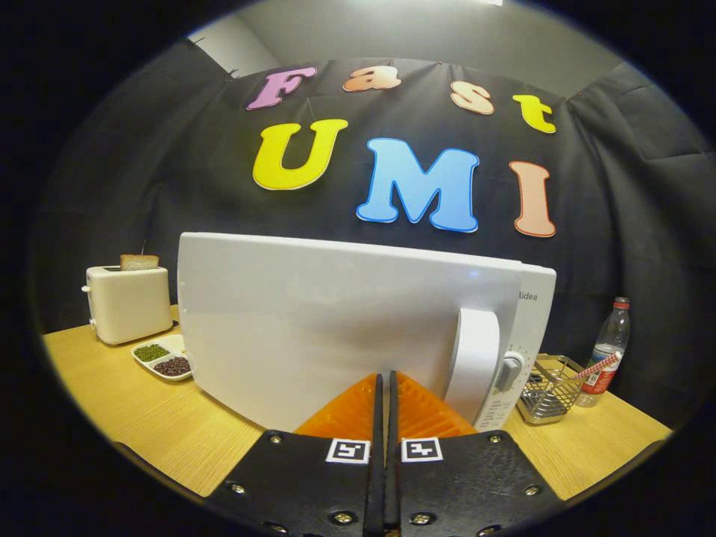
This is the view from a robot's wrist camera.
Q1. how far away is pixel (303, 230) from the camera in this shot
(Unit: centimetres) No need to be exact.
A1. 66 cm

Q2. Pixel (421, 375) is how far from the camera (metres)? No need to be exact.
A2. 0.14 m

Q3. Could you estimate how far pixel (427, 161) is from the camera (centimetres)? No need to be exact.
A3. 63 cm

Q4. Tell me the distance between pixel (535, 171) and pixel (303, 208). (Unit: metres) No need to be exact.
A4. 0.76 m

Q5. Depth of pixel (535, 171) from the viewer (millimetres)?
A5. 600 mm

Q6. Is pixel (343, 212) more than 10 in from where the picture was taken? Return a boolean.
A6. True

